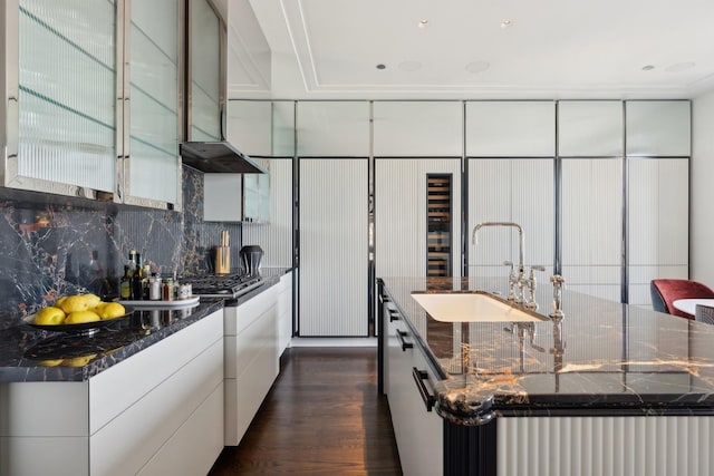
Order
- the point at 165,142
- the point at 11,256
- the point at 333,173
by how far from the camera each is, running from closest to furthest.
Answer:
the point at 11,256, the point at 165,142, the point at 333,173

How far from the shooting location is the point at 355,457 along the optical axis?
6.95ft

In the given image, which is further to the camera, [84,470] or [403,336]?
[403,336]

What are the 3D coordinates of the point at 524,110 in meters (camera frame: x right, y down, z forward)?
(1.89, -1.43, 4.38)

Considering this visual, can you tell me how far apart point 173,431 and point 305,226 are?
3.01 metres

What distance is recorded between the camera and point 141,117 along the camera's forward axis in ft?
5.72

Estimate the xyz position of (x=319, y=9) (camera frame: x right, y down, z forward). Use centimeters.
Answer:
(-27, -166, 282)

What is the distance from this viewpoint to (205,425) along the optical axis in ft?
5.75

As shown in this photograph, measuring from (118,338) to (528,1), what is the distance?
315 cm

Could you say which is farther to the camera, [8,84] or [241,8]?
[241,8]

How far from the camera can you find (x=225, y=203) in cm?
328

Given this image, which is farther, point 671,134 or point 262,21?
point 671,134

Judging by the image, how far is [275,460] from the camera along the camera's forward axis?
2088 mm

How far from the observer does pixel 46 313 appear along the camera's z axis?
120 cm

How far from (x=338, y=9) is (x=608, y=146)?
133 inches

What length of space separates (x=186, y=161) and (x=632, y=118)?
15.3ft

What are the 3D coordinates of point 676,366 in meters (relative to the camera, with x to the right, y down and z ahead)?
(0.70, 0.28, 0.85)

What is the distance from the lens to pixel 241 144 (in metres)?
2.74

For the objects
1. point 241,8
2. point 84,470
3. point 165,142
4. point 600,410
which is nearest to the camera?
point 600,410

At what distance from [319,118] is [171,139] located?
8.39 feet

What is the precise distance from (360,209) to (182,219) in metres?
2.03

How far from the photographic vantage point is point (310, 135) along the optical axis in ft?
14.3

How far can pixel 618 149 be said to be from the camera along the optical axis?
4.36 meters
